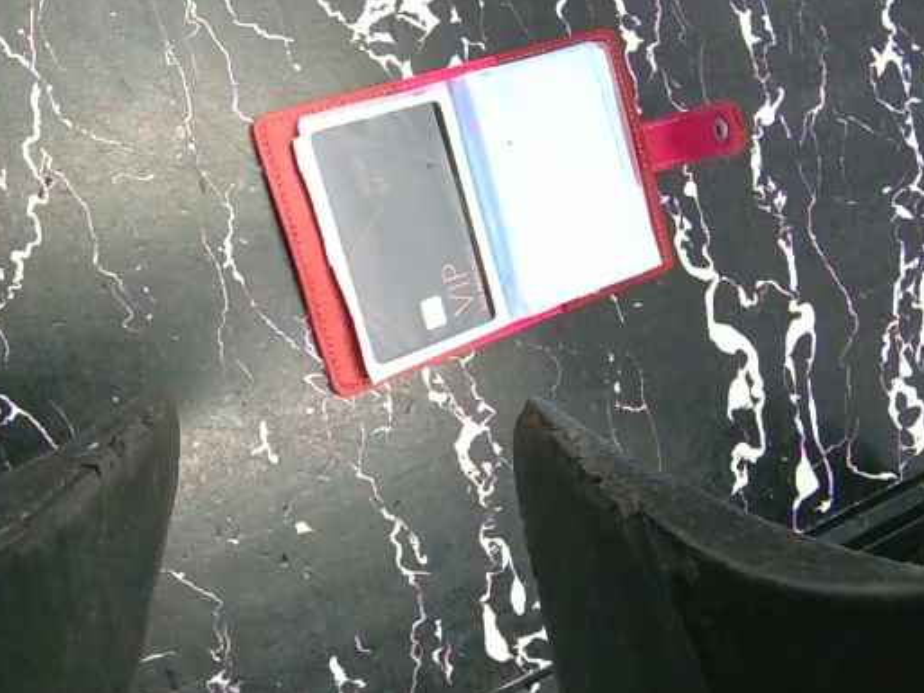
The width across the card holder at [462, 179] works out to 10 centimeters.
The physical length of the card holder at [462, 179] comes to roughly 18 centimeters.
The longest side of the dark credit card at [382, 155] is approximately 8 centimeters.
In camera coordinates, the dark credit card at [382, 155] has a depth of 28 centimeters.
